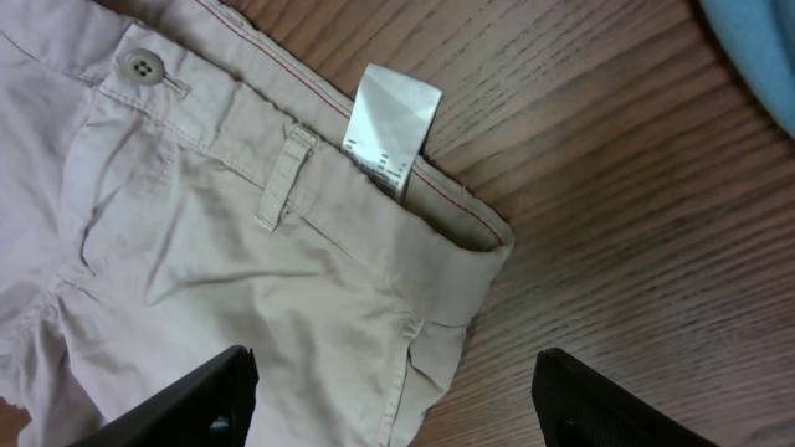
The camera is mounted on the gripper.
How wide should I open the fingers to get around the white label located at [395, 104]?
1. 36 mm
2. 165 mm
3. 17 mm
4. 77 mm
1
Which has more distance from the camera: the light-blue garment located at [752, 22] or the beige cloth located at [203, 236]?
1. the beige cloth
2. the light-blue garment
1
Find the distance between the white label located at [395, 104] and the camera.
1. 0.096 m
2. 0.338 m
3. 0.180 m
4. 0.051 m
3
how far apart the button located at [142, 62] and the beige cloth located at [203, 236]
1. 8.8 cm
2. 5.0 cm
1
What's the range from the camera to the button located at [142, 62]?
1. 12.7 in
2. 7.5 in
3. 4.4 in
2
